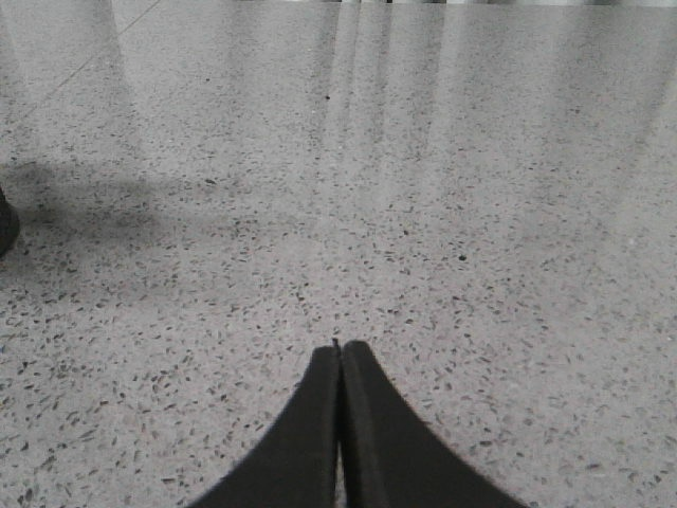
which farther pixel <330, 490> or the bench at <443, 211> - The bench at <443, 211>.
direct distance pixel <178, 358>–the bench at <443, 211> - 0.136m.
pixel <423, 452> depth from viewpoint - 0.072m.
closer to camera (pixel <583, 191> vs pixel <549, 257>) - Pixel <549, 257>.
